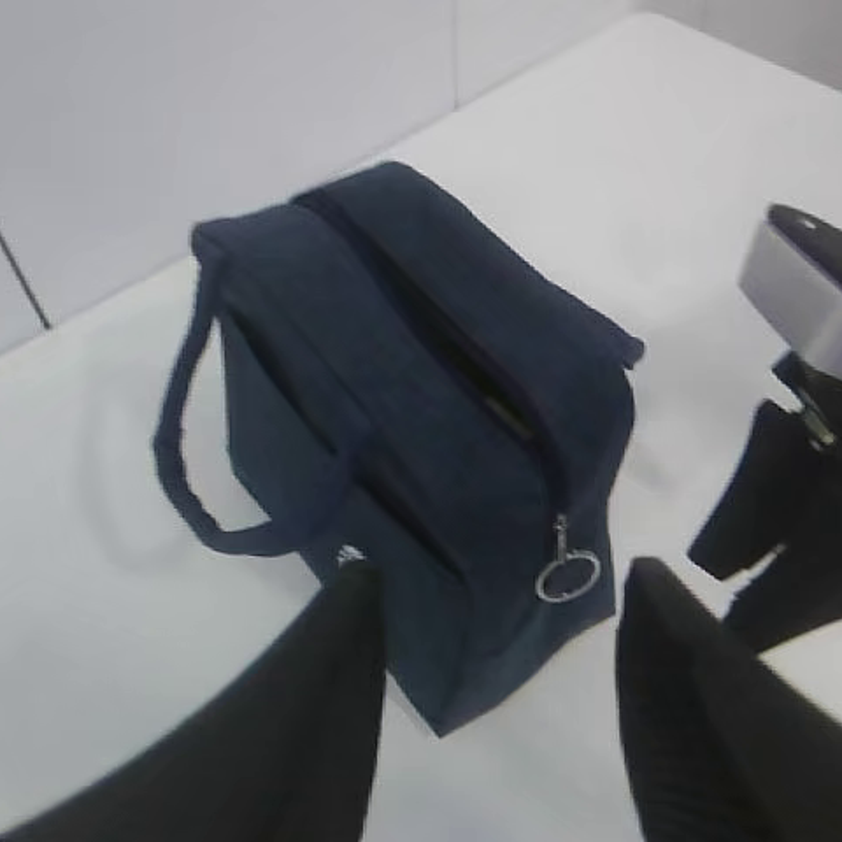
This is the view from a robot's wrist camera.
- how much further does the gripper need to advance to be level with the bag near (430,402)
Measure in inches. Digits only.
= 7.8
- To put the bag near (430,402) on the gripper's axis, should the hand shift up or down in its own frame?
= down
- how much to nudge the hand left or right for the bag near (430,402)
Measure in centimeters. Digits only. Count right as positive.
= -2.3
